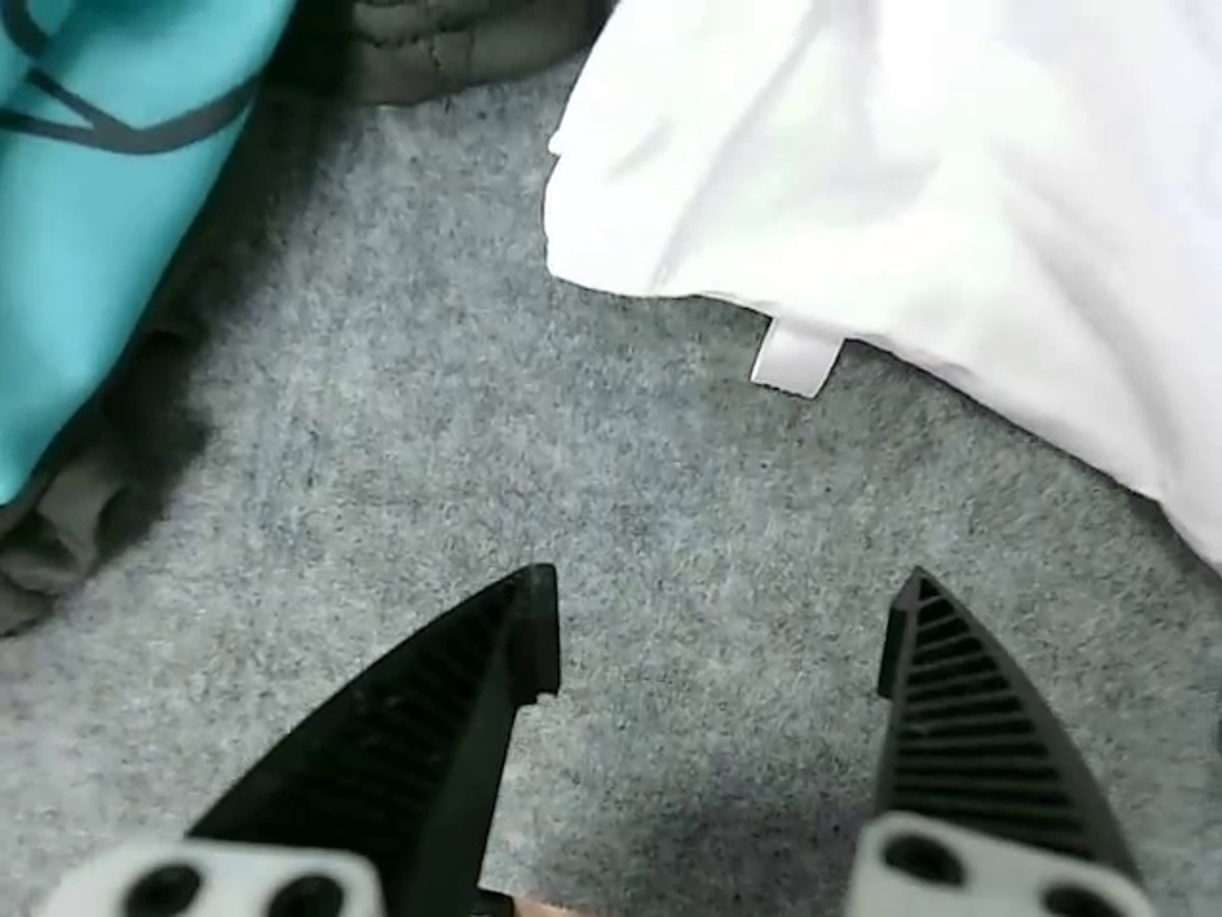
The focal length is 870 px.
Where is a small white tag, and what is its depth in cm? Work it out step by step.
Pixel: (793, 356)
Endpoints: (760, 348), (830, 368)
Size in the image = sqrt((830 - 760)^2 + (368 - 348)^2) = 73 px
True size ≈ 1.5 cm
Distance from the camera = focal length * true size / size in the image = 870 * 1.5 / 73 = 17.9 cm
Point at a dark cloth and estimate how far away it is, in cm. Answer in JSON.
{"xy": [442, 39], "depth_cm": 14.7}
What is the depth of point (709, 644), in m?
0.198
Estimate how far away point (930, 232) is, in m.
0.168
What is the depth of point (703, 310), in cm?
17.7
